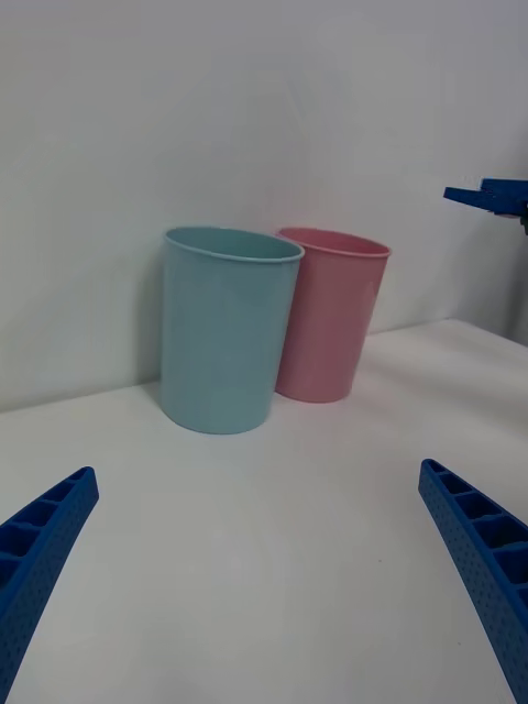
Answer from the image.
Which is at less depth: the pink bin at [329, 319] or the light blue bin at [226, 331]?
the light blue bin
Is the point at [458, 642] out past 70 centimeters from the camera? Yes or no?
no
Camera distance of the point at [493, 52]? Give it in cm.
approx. 77.8 centimeters
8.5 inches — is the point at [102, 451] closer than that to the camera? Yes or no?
no
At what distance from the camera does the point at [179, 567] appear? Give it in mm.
approx. 336 millimeters
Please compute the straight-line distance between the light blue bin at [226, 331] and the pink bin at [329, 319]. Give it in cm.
approx. 15.6 centimeters
